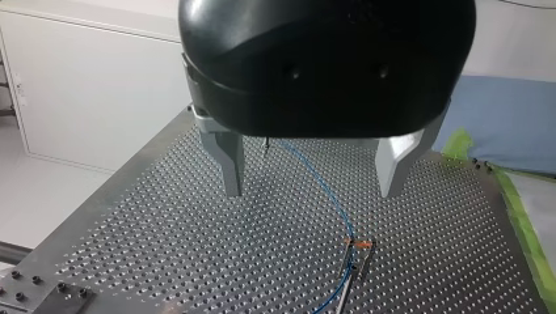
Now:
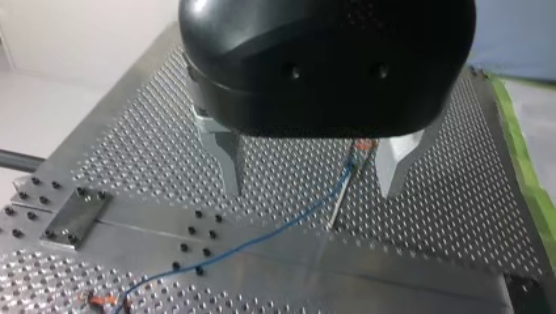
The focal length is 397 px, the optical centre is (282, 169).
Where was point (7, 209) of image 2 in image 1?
out of view
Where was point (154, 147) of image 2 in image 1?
[145, 238]
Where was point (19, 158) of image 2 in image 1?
[5, 249]
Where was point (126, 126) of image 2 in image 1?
[120, 216]
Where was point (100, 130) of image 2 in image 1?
[93, 220]
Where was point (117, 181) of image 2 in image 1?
[102, 277]
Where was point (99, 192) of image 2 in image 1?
[80, 290]
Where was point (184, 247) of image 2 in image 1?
out of view
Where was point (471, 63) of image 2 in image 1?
[473, 155]
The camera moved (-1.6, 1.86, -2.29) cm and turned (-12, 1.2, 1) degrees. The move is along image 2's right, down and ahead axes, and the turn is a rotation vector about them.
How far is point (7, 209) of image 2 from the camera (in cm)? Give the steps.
In image 1: out of view, so can't triangulate
Depth by eye ≈ 54.1 cm
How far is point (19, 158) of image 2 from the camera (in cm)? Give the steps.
In image 1: (5, 249)
Lens distortion: small
With the camera's turn undone = (5, 249) rotated by (12, -1.2, -1) degrees = (-1, 170)
Parallax in x = -1 - 19 = -20 px
Pixels from centre = -1 - 282 = -283 px
Depth = (focal length × move right - pixels from centre × move ahead) / parallax = (397 × (-1.6) - (-283) × (-2.29)) / (-20) = (-635.2 - 648.07) / (-20) = -1283.27 / (-20) = 64.2 cm
